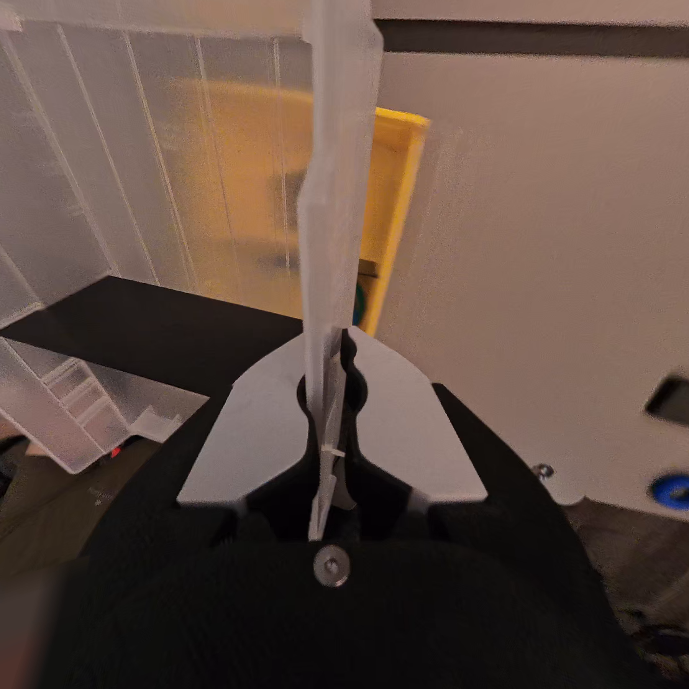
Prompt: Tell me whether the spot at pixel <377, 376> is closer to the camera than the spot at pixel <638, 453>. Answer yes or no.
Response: yes

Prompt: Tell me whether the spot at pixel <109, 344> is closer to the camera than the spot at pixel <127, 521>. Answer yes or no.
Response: no

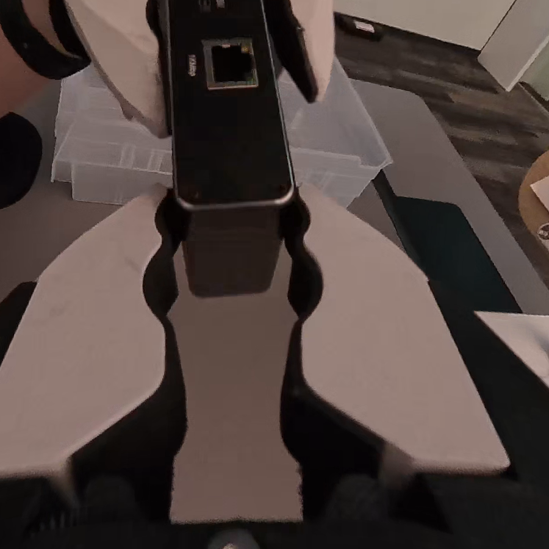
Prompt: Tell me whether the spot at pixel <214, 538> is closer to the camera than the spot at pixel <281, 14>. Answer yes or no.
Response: yes

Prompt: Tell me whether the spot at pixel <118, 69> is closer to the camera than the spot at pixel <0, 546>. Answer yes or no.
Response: no

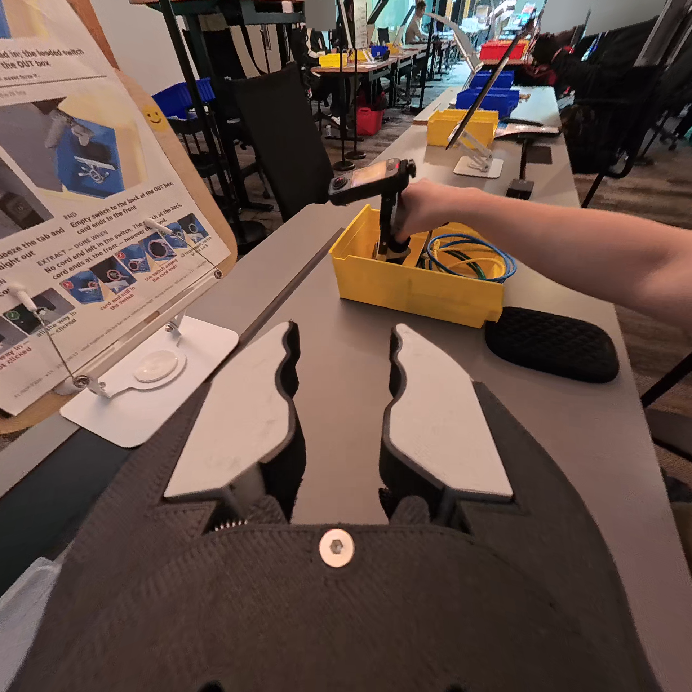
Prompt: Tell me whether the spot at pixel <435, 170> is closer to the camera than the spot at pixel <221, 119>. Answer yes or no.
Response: yes

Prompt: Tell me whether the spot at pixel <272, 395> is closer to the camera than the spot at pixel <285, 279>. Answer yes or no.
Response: yes

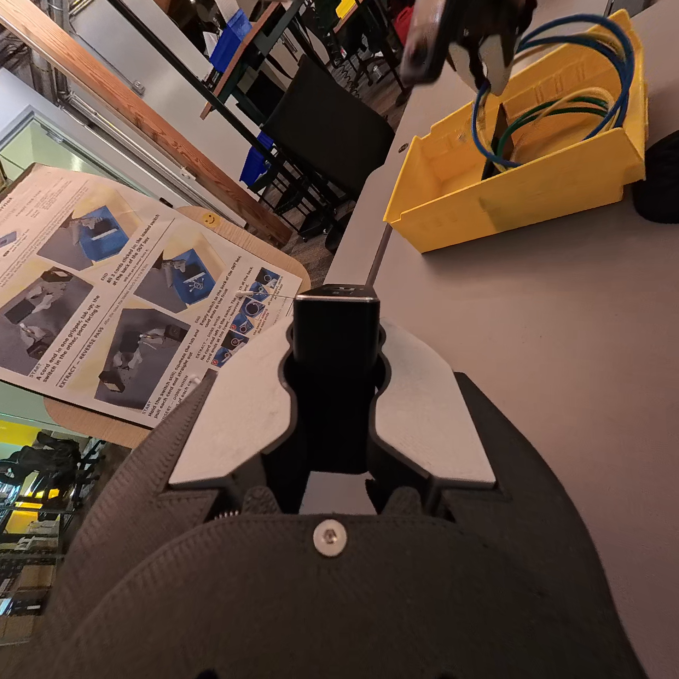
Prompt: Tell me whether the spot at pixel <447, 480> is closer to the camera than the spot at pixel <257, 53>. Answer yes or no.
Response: yes

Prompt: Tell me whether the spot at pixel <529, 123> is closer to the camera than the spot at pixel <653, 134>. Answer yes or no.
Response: no

